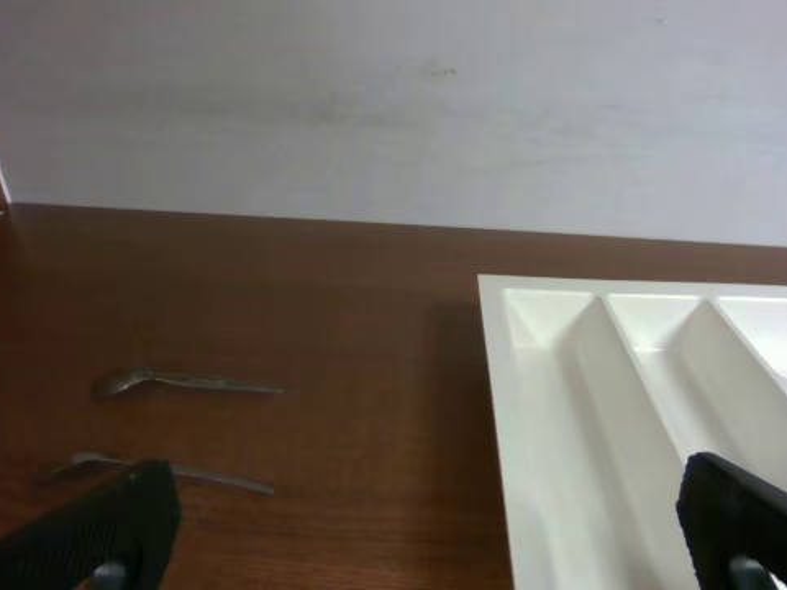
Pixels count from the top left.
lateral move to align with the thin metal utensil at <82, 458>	Left by 206 millimeters.
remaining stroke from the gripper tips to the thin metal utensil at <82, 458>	166 millimeters.
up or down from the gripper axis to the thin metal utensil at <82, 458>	Down.
